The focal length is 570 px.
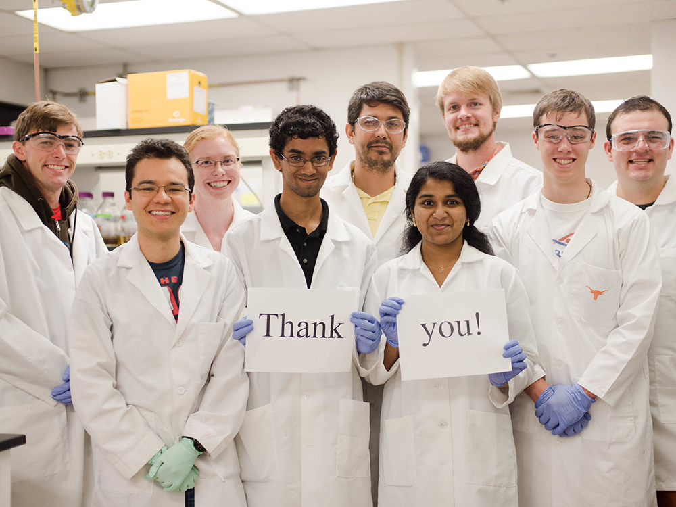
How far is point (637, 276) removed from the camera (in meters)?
1.80

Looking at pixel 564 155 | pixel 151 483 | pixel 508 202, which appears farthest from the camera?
pixel 508 202

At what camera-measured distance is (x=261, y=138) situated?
342 centimetres

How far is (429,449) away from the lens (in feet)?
5.63

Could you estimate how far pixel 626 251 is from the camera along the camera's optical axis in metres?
1.85

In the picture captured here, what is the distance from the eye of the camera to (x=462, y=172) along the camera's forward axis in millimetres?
1841

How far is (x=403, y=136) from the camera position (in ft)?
7.66

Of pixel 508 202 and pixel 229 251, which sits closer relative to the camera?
pixel 229 251

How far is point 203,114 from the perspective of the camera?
376 centimetres

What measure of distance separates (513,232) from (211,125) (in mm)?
1447

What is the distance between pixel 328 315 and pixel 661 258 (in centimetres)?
125

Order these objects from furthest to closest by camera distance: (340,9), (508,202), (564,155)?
(340,9) → (508,202) → (564,155)

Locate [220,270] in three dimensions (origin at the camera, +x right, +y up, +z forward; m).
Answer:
(-0.37, -0.05, 1.80)

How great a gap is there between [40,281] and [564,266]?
69.4 inches

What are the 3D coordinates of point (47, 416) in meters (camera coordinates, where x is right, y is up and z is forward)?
(-0.94, -0.53, 1.85)

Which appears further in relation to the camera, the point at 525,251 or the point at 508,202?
the point at 508,202

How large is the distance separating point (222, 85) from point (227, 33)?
85 cm

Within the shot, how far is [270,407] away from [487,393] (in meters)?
0.67

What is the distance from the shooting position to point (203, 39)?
16.2 ft

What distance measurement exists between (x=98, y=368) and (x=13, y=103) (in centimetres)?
491

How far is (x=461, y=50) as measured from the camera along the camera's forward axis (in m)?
5.23

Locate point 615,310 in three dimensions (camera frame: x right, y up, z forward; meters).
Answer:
(0.90, -0.19, 1.84)
